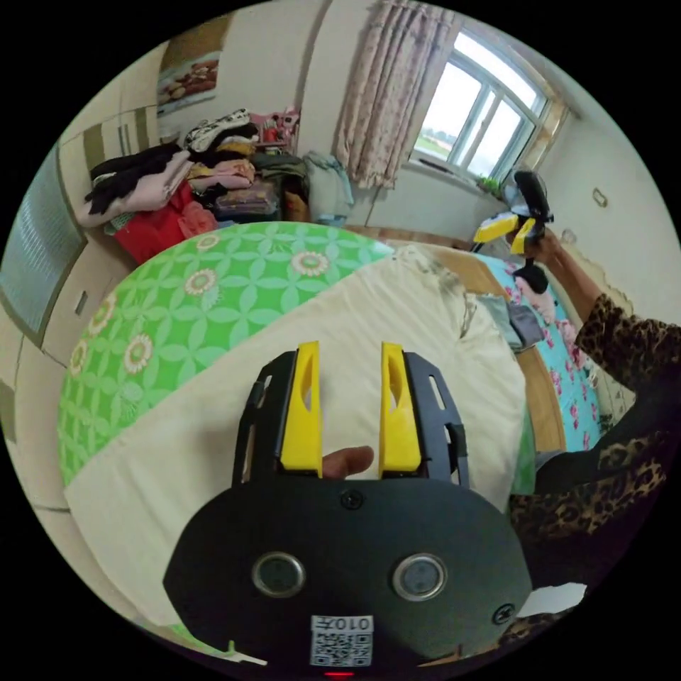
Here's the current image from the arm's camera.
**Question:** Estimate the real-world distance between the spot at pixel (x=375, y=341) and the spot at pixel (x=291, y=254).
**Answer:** 12 inches

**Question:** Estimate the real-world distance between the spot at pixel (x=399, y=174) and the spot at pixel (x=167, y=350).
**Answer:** 94 inches

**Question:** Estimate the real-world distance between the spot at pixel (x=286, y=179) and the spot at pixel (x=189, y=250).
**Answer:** 49 inches

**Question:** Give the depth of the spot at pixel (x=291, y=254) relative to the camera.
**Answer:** 18 inches

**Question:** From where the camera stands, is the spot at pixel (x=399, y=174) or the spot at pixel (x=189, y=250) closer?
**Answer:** the spot at pixel (x=189, y=250)

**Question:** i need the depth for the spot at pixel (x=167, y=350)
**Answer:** 12 inches

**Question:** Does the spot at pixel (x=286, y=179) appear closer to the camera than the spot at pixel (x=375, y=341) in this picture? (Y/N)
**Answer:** N

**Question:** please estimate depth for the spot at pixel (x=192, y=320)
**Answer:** 13 inches

